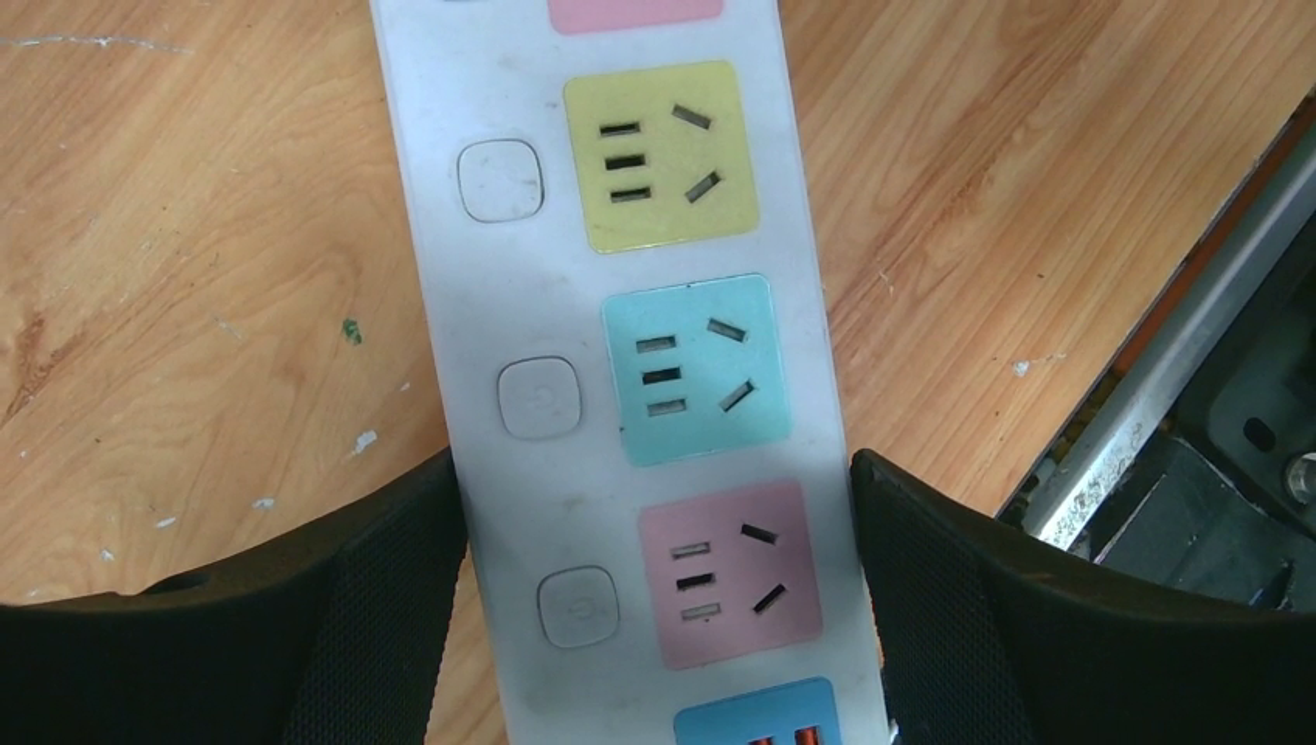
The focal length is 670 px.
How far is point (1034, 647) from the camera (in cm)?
7.5
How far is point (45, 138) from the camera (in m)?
0.14
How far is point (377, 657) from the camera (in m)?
0.10
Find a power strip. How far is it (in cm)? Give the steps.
Position in the image: (621, 357)
Edge pixels: (444, 401), (829, 339)
Size in the image = √((829 − 444)² + (401 − 339)²) = 390 px
True size ≈ 7.5 cm
Distance = focal length × true size ÷ size in the image = 670 × 7.5 ÷ 390 = 12.9 cm
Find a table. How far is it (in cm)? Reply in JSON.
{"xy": [188, 311], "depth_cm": 14.7}
